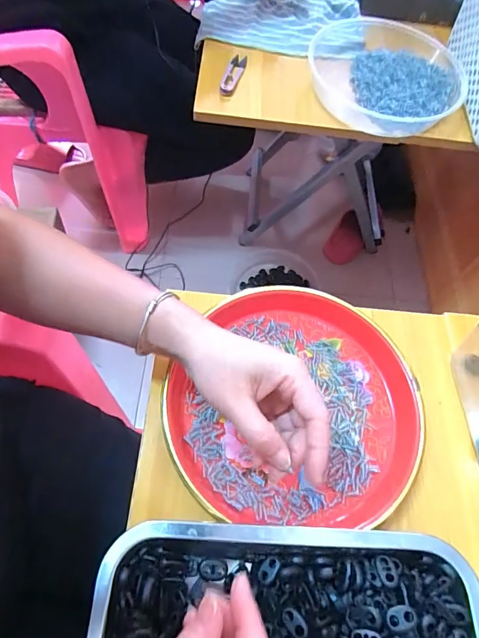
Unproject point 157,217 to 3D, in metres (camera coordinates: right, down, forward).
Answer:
(-0.217, -0.269, 1.071)

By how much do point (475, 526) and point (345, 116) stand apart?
53.6 centimetres

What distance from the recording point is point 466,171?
1104 millimetres

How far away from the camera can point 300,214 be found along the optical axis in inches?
56.73

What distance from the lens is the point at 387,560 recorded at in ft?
0.996

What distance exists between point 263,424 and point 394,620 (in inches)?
6.42

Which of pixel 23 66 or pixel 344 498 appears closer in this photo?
pixel 344 498

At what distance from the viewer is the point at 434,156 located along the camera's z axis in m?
1.131

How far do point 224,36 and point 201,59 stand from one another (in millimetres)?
57

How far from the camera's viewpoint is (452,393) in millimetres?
417

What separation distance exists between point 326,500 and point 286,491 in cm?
3.4

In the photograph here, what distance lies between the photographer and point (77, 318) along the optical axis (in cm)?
32.7

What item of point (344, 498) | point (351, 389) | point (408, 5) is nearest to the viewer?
point (344, 498)

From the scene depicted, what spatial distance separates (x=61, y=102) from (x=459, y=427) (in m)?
0.820

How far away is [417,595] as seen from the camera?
29.3cm

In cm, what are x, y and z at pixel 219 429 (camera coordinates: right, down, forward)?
(-1.8, 9.7, 35.8)

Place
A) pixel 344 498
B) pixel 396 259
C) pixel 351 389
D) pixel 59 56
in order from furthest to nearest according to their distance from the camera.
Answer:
pixel 396 259
pixel 59 56
pixel 351 389
pixel 344 498

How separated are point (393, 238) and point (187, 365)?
1153 mm

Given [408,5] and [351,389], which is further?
[408,5]

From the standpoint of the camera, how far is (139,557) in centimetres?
29.1

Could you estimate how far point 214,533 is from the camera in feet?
0.959

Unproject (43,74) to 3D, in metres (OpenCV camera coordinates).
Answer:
(-0.333, -0.416, 0.677)
